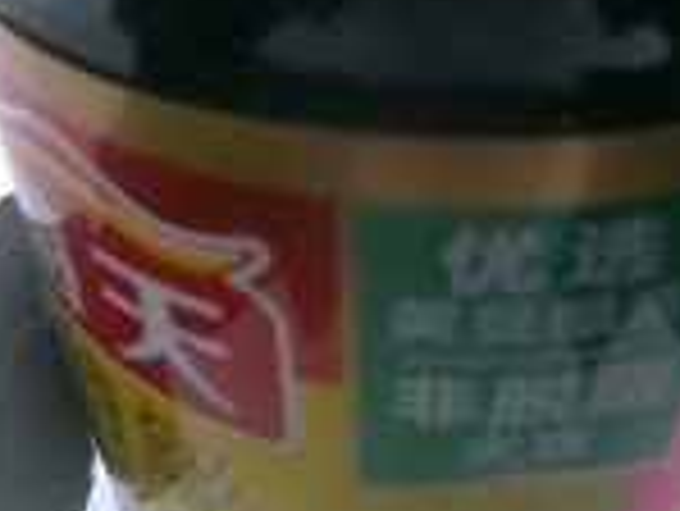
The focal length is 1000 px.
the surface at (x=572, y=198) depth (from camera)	3.5 centimetres.
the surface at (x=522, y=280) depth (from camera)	3.8 centimetres.
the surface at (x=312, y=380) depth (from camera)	4.3 centimetres.
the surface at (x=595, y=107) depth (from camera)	3.3 centimetres.
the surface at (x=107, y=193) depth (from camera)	4.0 centimetres.
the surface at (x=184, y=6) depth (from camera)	3.2 centimetres.
